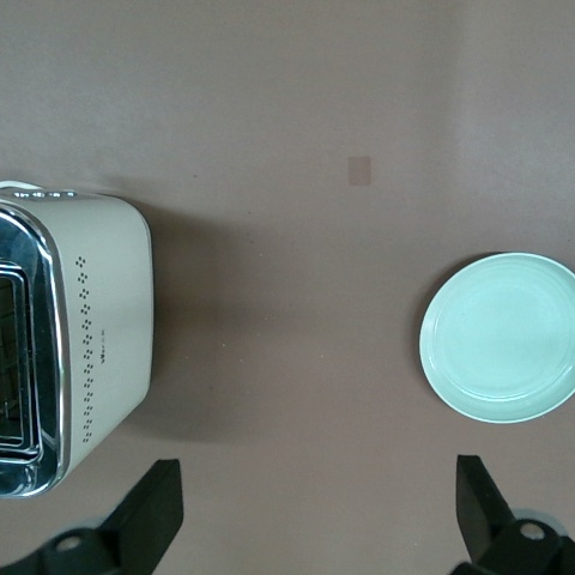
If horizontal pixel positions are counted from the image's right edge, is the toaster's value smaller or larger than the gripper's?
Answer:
Larger
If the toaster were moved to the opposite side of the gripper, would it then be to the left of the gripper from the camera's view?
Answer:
No
